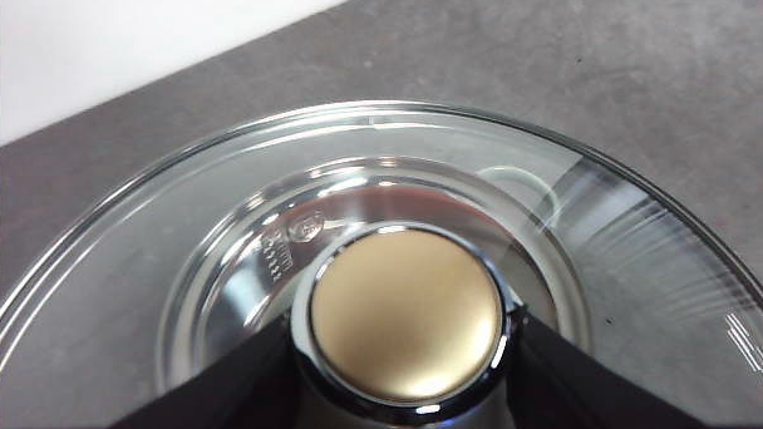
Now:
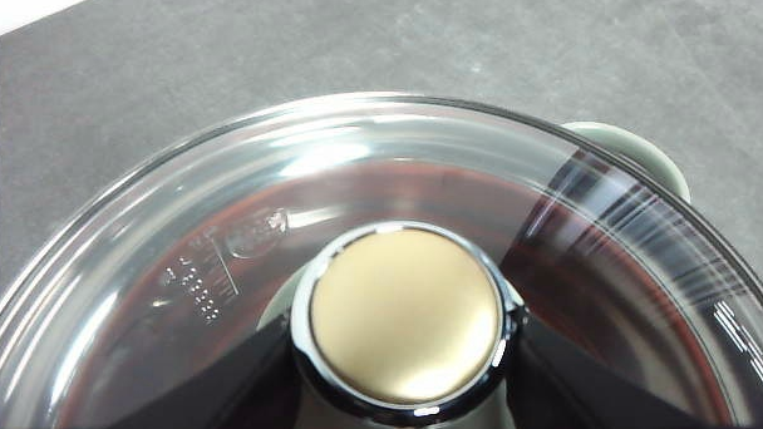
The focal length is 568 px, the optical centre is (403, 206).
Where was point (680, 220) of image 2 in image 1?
moved
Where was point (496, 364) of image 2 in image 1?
moved
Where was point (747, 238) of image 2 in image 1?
hidden
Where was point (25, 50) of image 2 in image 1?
[138, 107]
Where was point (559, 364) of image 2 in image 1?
on the gripper
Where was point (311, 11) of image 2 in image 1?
[343, 81]
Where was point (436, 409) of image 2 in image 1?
moved
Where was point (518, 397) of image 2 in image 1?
on the gripper
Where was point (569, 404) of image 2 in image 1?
on the gripper
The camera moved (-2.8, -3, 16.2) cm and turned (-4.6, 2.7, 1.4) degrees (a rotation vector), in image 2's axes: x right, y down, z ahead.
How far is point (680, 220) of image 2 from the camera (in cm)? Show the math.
Same point in image 1: it moved, so can't triangulate
Depth ≈ 18.0 cm
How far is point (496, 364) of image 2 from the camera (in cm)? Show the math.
Same point in image 1: it moved, so can't triangulate
Depth ≈ 10.5 cm
